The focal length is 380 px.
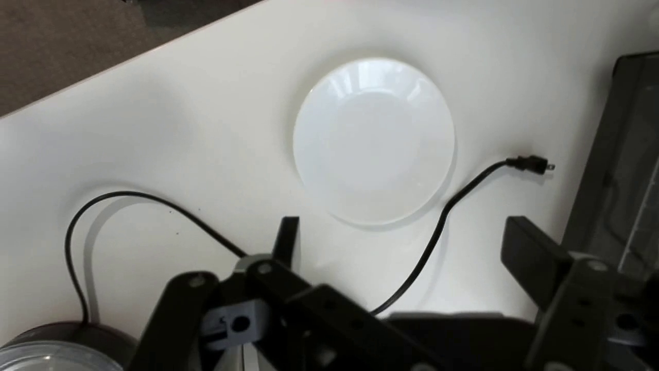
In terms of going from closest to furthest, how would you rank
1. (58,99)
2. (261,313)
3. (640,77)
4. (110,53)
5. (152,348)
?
(152,348)
(261,313)
(58,99)
(640,77)
(110,53)

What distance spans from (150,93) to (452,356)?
1.170ft

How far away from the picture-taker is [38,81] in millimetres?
974

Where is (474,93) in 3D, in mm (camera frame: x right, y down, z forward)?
(153, -101, 404)

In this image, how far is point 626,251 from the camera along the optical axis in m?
0.43

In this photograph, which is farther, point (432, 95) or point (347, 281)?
point (347, 281)

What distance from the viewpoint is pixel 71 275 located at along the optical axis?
14.78 inches

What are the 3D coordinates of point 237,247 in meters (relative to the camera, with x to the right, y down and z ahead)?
(-0.100, 0.064, 0.399)

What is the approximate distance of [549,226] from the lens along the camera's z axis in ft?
1.50

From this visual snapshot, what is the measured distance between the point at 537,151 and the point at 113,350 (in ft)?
1.59

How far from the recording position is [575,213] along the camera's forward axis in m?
0.46

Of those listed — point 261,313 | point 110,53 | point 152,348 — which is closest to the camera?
point 152,348

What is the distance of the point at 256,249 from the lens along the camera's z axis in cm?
40.4

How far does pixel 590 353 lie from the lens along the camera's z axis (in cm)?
7.3

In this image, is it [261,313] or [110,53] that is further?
[110,53]

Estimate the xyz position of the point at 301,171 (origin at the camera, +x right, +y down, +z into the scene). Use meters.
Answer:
(-0.030, -0.016, 0.382)

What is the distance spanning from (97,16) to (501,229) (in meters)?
1.07

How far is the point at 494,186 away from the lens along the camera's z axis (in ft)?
1.42

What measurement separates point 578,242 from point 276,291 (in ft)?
1.55

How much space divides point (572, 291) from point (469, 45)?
352 millimetres

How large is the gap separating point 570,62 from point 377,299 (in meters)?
0.34

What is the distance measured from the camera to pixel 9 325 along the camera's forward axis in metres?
0.38
